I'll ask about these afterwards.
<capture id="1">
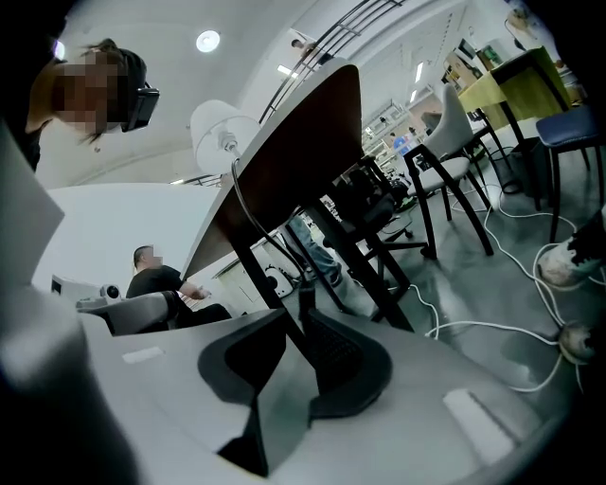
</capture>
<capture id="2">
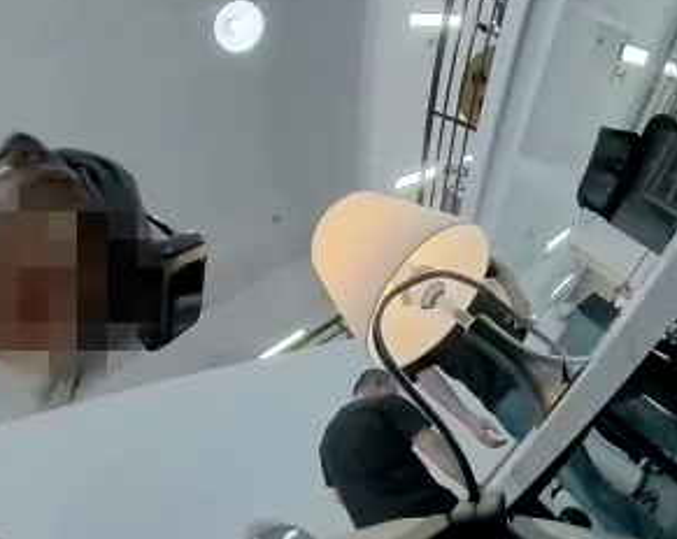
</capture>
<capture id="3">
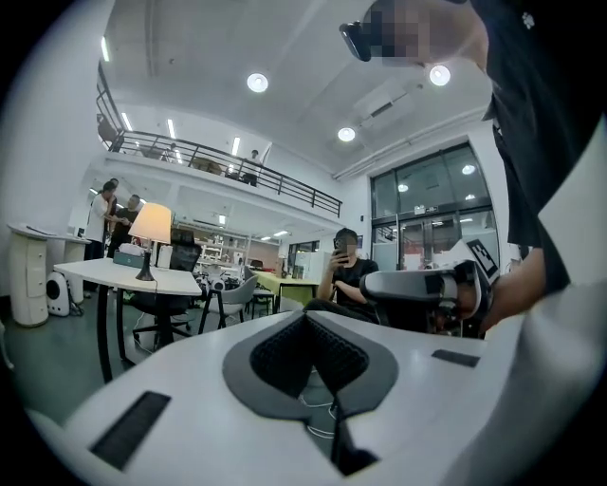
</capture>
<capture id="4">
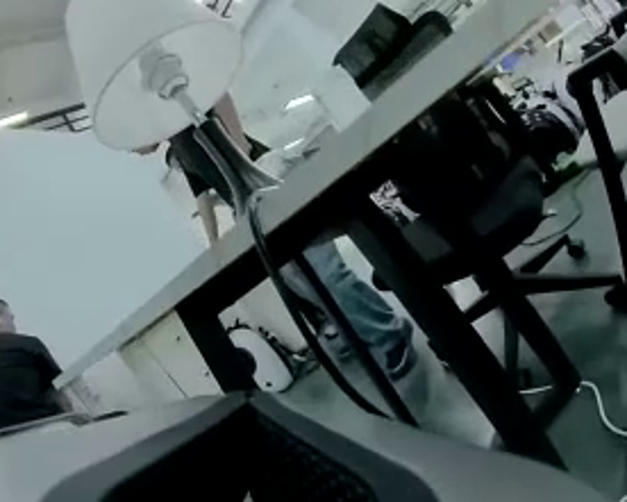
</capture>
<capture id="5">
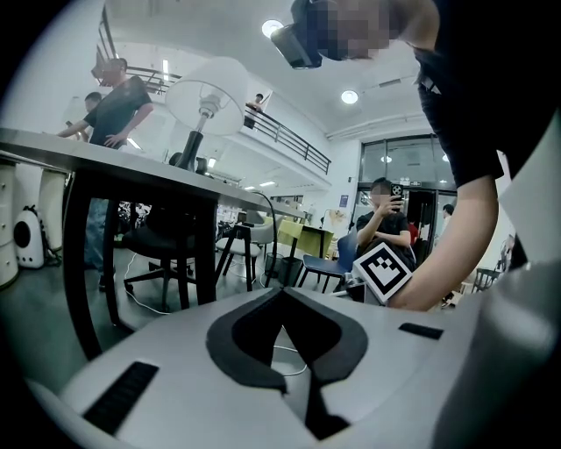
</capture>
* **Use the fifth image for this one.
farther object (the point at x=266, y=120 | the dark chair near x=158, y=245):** point at x=266, y=120
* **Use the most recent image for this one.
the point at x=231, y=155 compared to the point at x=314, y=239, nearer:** point at x=314, y=239
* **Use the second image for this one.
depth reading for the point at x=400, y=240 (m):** 0.36
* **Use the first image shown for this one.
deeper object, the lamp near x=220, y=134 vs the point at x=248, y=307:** point at x=248, y=307
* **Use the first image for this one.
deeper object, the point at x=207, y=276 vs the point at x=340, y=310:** point at x=207, y=276
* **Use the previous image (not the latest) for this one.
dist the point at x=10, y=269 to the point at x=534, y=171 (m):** 2.49
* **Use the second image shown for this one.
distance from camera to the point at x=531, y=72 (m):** 2.63
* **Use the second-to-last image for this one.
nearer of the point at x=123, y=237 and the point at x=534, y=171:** point at x=534, y=171
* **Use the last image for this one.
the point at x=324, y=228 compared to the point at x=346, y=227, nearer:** point at x=346, y=227
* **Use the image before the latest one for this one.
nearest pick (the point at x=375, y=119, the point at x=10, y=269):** point at x=375, y=119
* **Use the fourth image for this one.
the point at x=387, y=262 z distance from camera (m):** 0.33
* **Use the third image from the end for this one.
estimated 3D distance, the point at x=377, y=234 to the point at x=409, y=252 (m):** 1.24
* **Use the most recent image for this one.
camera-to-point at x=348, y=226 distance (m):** 3.88
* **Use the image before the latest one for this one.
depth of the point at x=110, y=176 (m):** 2.26
